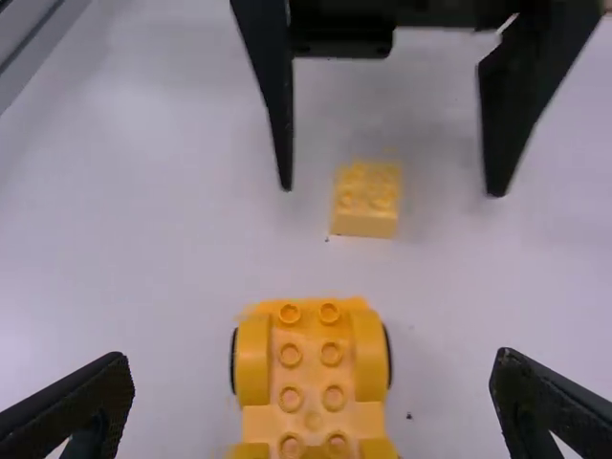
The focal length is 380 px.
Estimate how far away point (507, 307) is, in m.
0.177
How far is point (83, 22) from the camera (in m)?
0.317
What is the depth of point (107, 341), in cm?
16.8
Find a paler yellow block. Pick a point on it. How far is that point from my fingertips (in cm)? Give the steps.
Where the fingertips would meet: pixel (309, 371), depth: about 9.5 cm
Paler yellow block: pixel (368, 186), depth: about 19.2 cm
Forward = object depth - fingertip depth = 19.2 - 9.5 = 9.7 cm
Right of the fingertips: about 3.1 cm
Down from the fingertips: about -5.9 cm
Straight-line distance = sqrt(forward^2 + right^2 + down^2) = sqrt(9.7^2 + 3.1^2 + (-5.9)^2) = 11.8 cm
